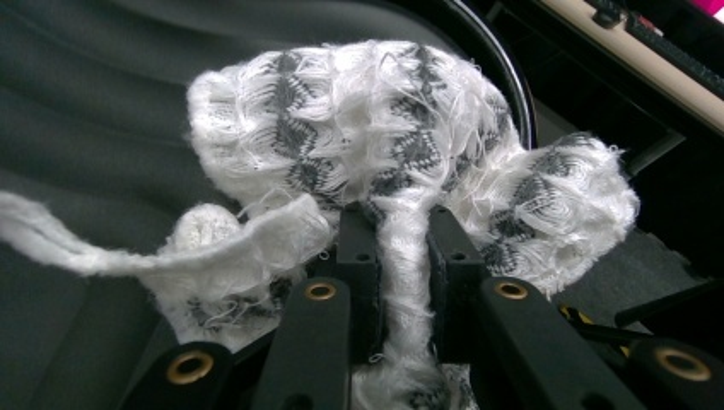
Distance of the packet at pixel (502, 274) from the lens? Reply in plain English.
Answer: There isn't a packet in this view.
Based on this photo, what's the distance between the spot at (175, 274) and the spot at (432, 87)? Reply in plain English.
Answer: The straight-line distance between the spot at (175, 274) and the spot at (432, 87) is 83 millimetres.
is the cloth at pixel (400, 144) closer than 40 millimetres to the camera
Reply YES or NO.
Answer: NO
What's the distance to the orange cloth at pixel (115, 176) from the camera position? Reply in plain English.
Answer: This photo doesn't show any orange cloth.
